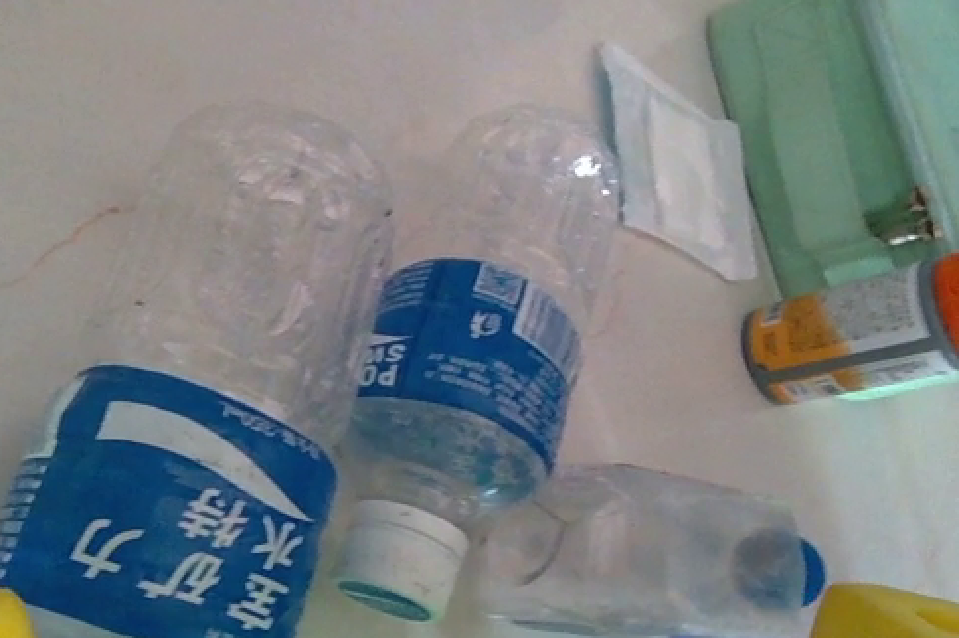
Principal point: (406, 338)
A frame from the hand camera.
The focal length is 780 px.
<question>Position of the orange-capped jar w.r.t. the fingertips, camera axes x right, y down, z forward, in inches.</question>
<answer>(8.9, -1.8, 9.1)</answer>
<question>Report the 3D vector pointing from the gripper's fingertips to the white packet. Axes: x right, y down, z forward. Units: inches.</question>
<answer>(5.4, -5.1, 11.9)</answer>
